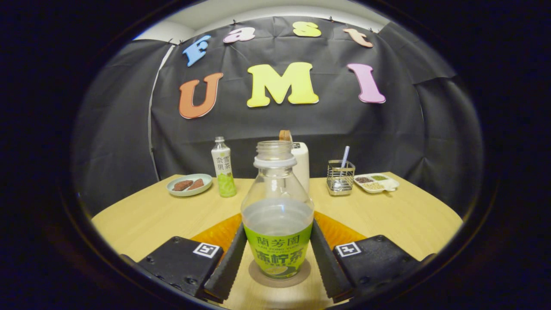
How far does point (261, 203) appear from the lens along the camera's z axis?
0.325 ft

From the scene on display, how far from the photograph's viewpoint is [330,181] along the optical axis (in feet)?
1.373

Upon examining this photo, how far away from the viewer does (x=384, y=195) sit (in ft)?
1.095

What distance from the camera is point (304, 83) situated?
57.6 cm

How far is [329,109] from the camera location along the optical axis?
57.6 centimetres

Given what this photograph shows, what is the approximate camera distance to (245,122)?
62.4cm

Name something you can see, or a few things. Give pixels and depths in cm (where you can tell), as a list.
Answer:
- white container (301,165): 31.6 cm
- round coaster (280,282)
- orange mat (224,232): 9.3 cm
- wire holder (339,177)
- pale plate (189,185): 49.0 cm
- bottle (277,215): 9.3 cm

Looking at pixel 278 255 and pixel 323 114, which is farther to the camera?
pixel 323 114

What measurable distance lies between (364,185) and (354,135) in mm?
299

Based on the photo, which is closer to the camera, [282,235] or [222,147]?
[282,235]

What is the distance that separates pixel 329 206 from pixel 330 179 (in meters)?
0.108

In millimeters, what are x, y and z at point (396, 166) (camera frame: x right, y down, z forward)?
(662, 57, 569)

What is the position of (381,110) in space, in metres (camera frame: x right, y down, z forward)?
(0.528, -0.286, 0.530)

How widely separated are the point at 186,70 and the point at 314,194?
1.161 m

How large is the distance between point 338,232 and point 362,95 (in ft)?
2.349

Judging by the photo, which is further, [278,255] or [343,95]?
[343,95]

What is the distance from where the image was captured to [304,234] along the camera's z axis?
3.84 inches

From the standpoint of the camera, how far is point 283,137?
41.6cm
